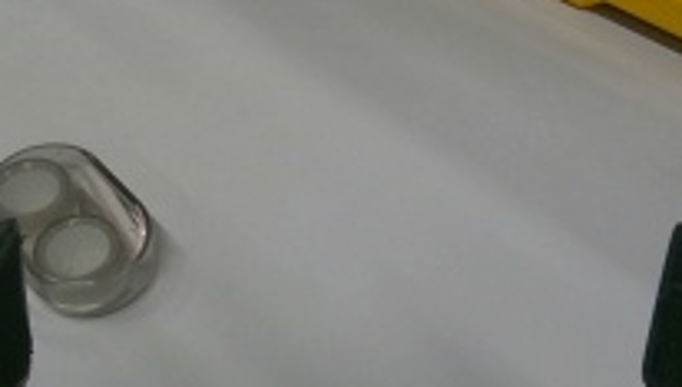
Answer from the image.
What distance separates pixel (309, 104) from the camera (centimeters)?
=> Approx. 28.7 centimeters.
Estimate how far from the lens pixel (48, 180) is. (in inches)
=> Approx. 8.9 inches.
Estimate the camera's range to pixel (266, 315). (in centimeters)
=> Approx. 22.2 centimeters.
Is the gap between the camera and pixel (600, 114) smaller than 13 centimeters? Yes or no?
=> No.
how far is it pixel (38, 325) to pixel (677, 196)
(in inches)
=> Approx. 8.8 inches.
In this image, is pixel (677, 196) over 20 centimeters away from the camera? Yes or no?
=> Yes.
